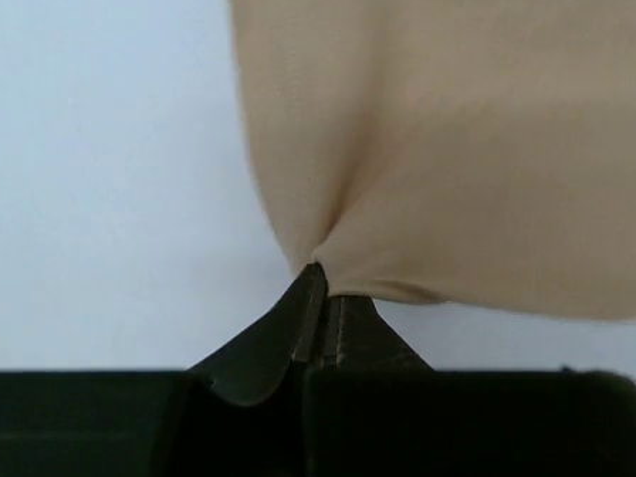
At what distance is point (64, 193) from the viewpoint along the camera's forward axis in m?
0.257

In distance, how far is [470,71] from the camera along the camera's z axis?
7.06 inches

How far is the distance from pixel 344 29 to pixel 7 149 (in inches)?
6.53

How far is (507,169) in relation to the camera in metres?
0.187

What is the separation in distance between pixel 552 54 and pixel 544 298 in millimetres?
91

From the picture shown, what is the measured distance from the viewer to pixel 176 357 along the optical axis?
0.920 ft

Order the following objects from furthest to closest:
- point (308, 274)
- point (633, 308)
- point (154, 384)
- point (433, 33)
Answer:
point (633, 308)
point (433, 33)
point (308, 274)
point (154, 384)

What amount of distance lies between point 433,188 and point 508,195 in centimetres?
2.6

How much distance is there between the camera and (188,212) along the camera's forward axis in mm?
243

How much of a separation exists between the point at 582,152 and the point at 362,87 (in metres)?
0.077

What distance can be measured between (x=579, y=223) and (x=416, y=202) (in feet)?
0.187

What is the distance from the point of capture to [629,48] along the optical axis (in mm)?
165

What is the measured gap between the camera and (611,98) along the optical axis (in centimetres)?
17.0

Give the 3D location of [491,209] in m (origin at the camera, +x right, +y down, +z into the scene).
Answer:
(0.062, -0.010, 0.194)

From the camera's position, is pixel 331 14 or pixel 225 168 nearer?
pixel 331 14

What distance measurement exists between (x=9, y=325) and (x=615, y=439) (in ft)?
1.073

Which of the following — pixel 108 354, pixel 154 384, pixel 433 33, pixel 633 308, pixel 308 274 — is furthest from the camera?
pixel 108 354

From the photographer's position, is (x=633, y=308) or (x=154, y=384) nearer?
(x=154, y=384)

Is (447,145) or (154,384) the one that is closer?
(154,384)

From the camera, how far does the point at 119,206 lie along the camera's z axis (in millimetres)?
252

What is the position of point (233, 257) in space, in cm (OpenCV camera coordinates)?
(-3.6, 0.8, 24.7)

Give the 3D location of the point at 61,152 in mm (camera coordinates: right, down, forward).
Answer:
(-111, -38, 248)

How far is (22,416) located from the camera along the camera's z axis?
0.112 ft
